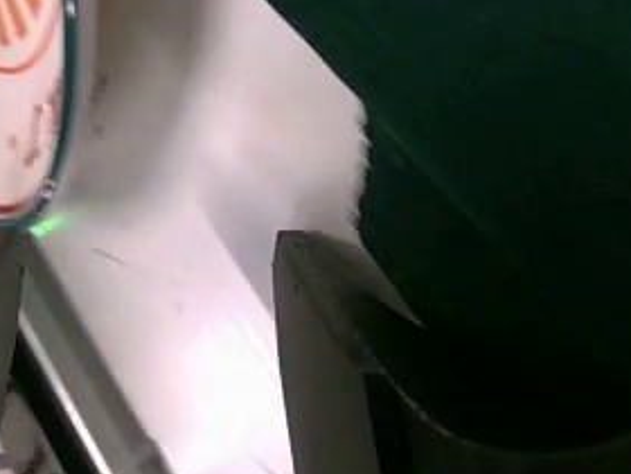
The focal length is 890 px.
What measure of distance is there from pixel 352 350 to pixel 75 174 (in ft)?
0.44

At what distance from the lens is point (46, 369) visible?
0.28 m

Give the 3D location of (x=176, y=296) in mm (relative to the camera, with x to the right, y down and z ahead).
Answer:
(-30, 13, 191)

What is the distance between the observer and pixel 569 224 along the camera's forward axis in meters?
0.09

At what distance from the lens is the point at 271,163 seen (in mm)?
143

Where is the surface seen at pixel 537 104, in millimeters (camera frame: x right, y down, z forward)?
(21, -13, 87)

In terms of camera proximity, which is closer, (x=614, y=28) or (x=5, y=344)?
(x=614, y=28)

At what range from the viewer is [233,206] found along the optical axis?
15.8 cm

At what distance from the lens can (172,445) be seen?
0.23 metres

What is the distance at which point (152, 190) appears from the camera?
18.1cm

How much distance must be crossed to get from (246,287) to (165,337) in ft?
0.15

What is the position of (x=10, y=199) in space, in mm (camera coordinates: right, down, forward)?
(-72, -8, 202)

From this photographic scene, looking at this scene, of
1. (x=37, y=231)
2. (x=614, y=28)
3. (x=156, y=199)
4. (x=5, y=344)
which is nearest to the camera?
(x=614, y=28)

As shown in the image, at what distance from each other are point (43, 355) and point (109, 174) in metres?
0.10

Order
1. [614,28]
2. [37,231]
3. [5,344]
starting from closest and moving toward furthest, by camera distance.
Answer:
[614,28] → [5,344] → [37,231]

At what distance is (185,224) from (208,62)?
0.04 metres

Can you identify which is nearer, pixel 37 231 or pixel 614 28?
pixel 614 28

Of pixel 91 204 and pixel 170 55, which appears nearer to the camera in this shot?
pixel 170 55

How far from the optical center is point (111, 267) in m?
0.21

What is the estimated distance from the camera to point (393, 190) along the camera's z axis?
111mm

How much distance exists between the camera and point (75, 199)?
21.7 centimetres
